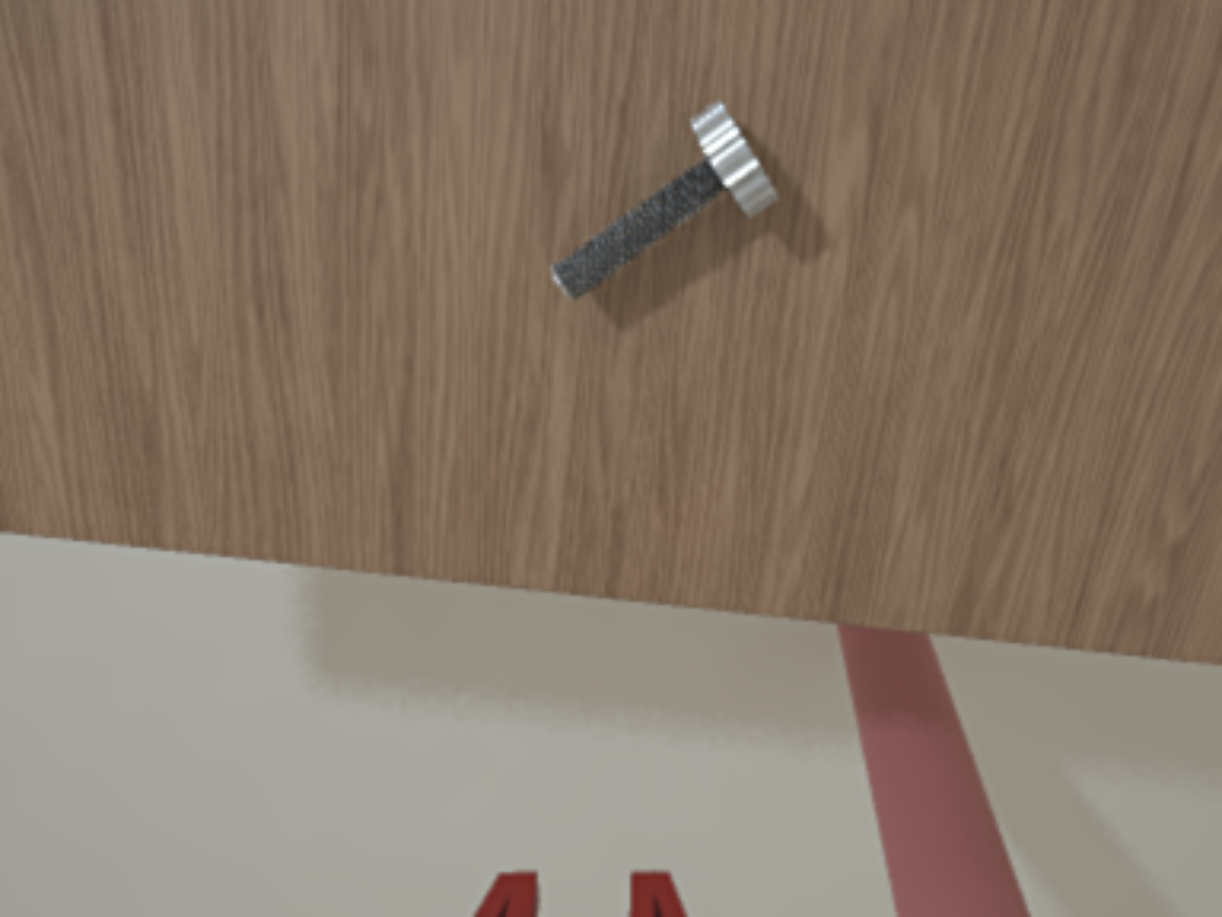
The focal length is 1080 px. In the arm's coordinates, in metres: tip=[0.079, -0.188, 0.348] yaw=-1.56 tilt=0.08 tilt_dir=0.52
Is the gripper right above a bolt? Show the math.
Bolt: at (673, 205)
Going straight down, the gripper lands at: (680, 273)
Error right in the picture: about -0.002 m
Error up in the picture: about 0.028 m
Picture right, in the arm's axes = (cos(yaw), sin(yaw)) = (cos(-1.56), sin(-1.56)) = (0.011, -1.000)
Picture up, in the arm's axes = (-sin(yaw), cos(yaw)) = (1.000, 0.011)
Move = error right * picture right + error up * picture up = -0.002 * (0.011, -1.000) + 0.028 * (1.000, 0.011) = (0.028, 0.002) m
Target = tip + move = (0.079, -0.188) + (0.028, 0.002) = (0.107, -0.186) m
Length of the move = sqrt(0.028^2 + 0.002^2) = 0.028 m
Lined up (within 0.02 m)? 0.028 >= 0.02, so no
